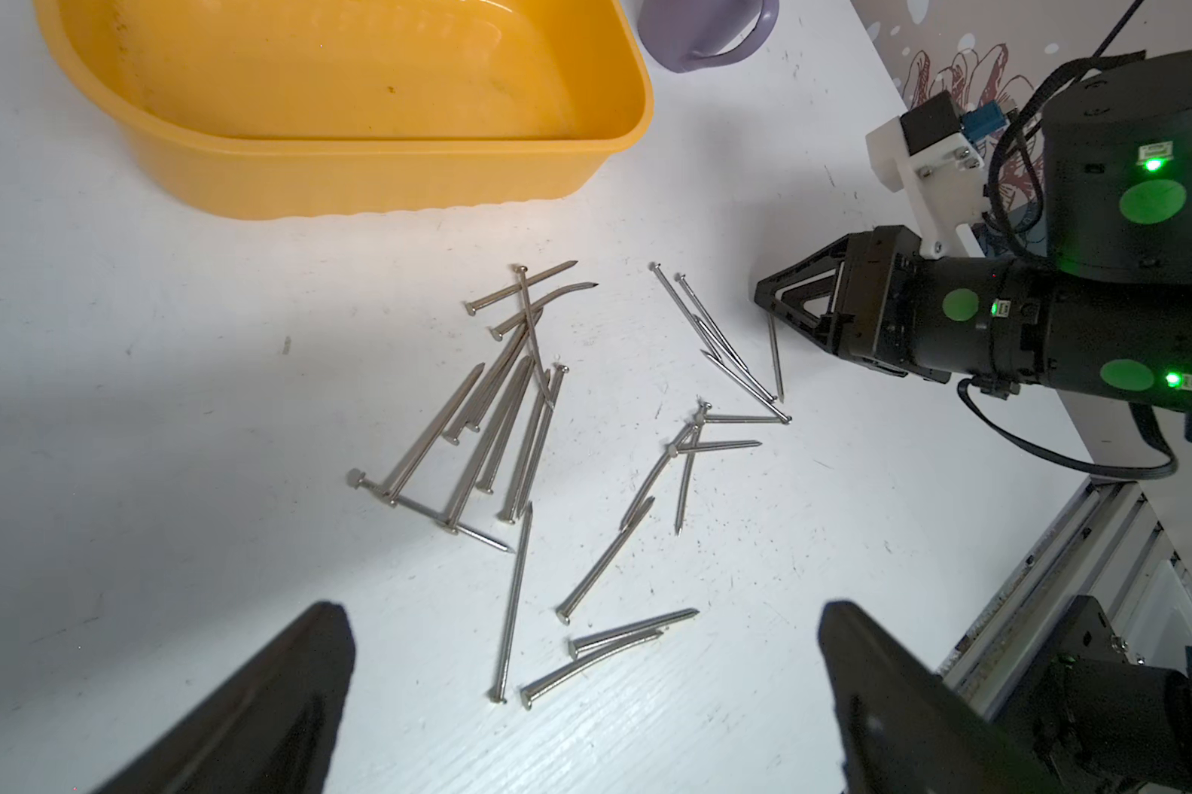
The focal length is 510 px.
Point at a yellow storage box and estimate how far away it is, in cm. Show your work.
Location: (376, 177)
Endpoints: (53, 57), (643, 57)
Size in pixels = 643 - 53 = 590 px
Real size ≈ 24.0 cm
Distance = focal length × real size / size in pixels = 510 × 24.0 / 590 = 20.7 cm
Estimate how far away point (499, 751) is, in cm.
20.2
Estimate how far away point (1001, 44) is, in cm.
57.4
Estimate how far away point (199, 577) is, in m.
0.178
